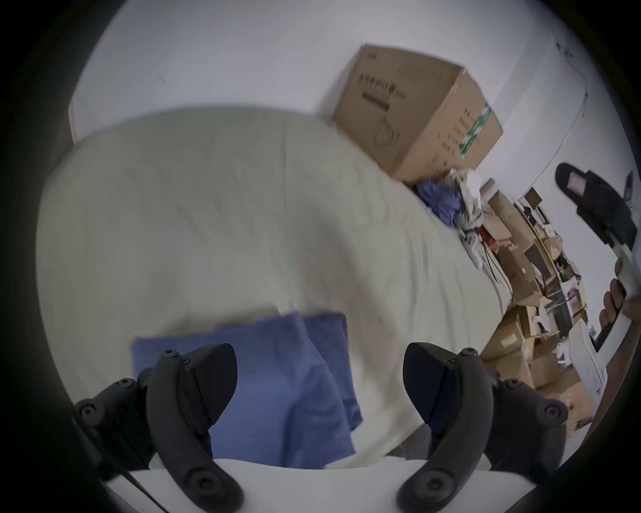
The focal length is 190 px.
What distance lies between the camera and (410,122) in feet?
1.63

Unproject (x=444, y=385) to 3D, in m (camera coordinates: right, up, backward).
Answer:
(0.051, -0.053, -0.055)

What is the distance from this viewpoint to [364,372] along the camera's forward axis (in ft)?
0.72

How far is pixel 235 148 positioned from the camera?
1.343ft

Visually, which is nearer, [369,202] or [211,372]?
[211,372]

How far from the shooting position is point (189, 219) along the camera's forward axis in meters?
0.26

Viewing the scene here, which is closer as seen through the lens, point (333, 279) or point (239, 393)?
point (239, 393)

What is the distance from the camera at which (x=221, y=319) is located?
7.92 inches

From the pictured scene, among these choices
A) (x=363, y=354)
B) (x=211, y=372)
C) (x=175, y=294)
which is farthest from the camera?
(x=363, y=354)

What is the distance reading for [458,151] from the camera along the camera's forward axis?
0.56 metres

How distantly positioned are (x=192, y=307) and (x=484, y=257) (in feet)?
2.92

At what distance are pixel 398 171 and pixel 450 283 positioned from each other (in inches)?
17.04

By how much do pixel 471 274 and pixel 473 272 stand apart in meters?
0.03

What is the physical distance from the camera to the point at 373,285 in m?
0.31

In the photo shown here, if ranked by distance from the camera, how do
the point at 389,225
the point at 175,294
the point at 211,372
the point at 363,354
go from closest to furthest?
the point at 211,372, the point at 175,294, the point at 363,354, the point at 389,225

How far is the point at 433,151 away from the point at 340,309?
0.67 metres

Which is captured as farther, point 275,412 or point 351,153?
point 351,153

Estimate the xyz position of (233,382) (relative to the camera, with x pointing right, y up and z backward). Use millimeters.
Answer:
(-50, -72, -85)

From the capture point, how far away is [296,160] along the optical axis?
45.9cm

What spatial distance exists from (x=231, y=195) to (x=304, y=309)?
0.794ft

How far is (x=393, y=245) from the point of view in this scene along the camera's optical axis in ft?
1.27

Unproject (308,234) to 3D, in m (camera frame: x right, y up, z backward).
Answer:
(-0.021, 0.039, -0.323)

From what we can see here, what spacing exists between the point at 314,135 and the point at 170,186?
0.55 metres
